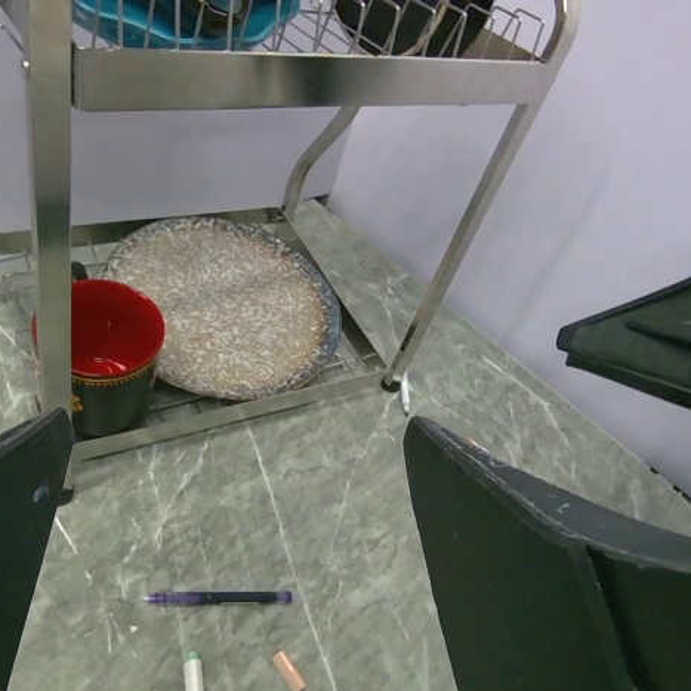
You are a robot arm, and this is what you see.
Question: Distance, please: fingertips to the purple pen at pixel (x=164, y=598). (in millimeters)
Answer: The straight-line distance between the gripper tips and the purple pen at pixel (x=164, y=598) is 355 mm.

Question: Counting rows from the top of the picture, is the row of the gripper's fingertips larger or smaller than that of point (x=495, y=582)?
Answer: The row number is smaller for the gripper's fingertips.

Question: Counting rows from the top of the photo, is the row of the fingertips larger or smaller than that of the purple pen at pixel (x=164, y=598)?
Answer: The row number is smaller for the fingertips.

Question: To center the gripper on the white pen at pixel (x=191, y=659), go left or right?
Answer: To grasp the white pen at pixel (x=191, y=659), the jaws have to slide left.

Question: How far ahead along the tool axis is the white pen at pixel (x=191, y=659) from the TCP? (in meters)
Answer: The white pen at pixel (x=191, y=659) lies ahead of the gripper tips, along the gripper axis, by 0.017 m.

